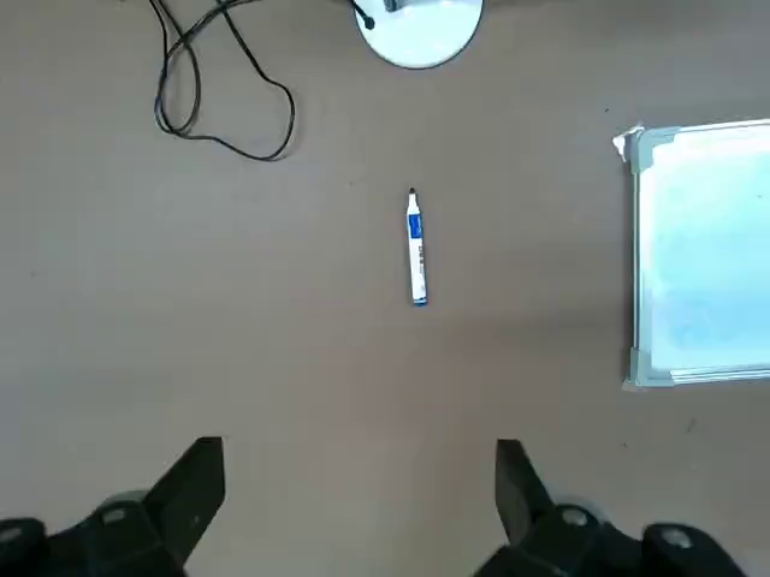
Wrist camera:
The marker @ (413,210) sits 41.0 centimetres from the gripper's fingertips.
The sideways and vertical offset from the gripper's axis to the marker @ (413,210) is 3.2 centimetres to the right and 9.8 centimetres up.
